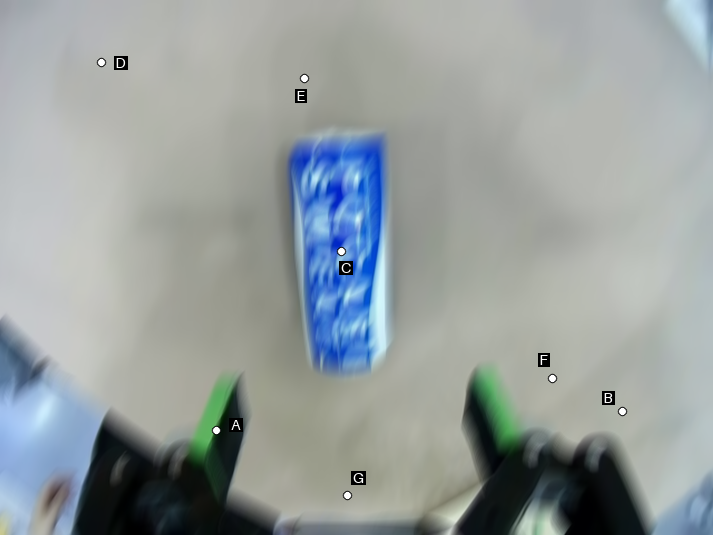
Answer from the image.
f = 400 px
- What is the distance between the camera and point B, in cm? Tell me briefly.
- About 31.8 cm.
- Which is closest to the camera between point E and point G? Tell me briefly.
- It's point E.
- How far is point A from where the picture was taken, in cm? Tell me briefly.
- The camera is 10.7 cm from point A.
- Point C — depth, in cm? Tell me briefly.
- Roughly 20.9 cm.
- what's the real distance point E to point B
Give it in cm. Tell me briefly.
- About 39.5 cm.
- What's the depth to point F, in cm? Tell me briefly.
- I'd say 30.0 cm.
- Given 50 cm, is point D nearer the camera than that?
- Yes.
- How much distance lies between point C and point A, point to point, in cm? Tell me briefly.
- Best guess: 12.2 cm.
